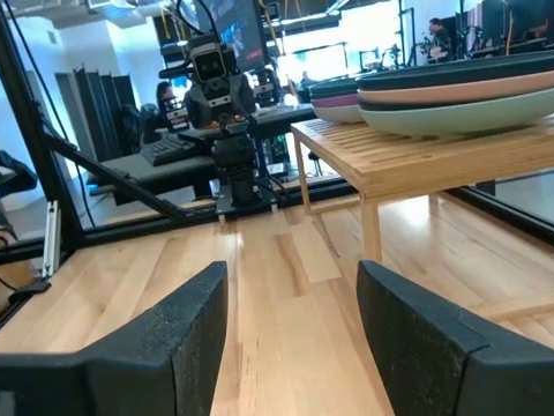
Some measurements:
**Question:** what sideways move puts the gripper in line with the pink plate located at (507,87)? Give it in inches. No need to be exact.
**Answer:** 7 in to the right.

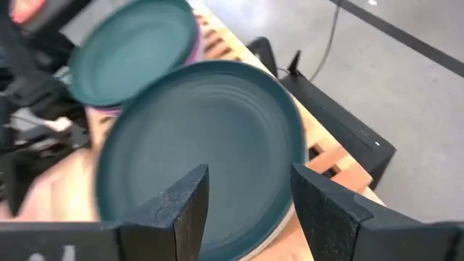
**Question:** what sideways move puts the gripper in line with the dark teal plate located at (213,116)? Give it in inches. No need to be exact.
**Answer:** 1 in to the left.

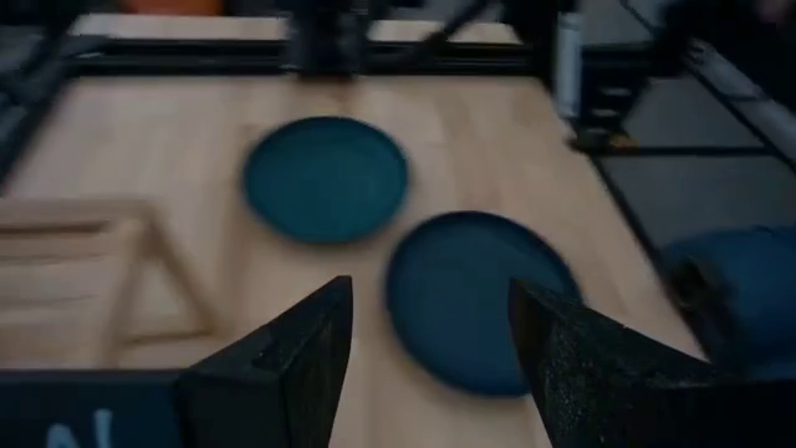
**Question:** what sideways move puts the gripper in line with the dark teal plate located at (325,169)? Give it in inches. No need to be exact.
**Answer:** 4 in to the left.

